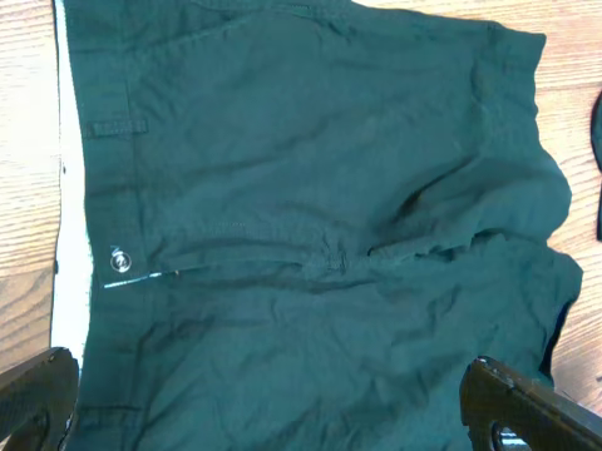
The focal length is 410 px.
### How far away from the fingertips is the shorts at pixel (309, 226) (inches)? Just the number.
11.4

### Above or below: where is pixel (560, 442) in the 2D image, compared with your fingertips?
below

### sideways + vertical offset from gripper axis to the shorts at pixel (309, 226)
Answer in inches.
right 1.3, down 3.7

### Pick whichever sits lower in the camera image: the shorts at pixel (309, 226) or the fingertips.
the fingertips

